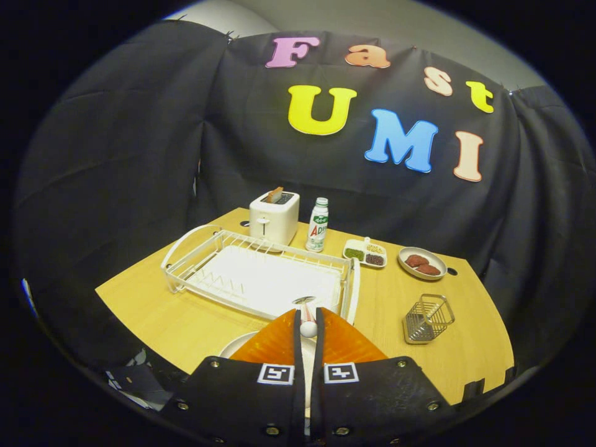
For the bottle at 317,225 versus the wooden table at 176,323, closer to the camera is the wooden table.
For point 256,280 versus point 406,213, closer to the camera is point 256,280.
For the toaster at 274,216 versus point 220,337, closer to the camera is point 220,337.
